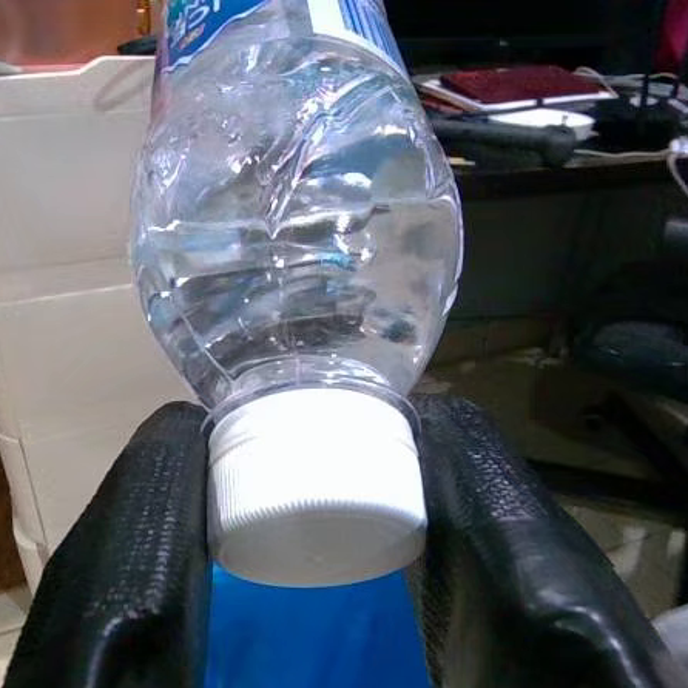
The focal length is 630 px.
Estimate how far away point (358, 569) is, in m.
0.077
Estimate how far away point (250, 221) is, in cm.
9.8
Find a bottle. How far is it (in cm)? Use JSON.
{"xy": [295, 250], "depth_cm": 9.4}
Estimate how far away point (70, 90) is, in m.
0.550
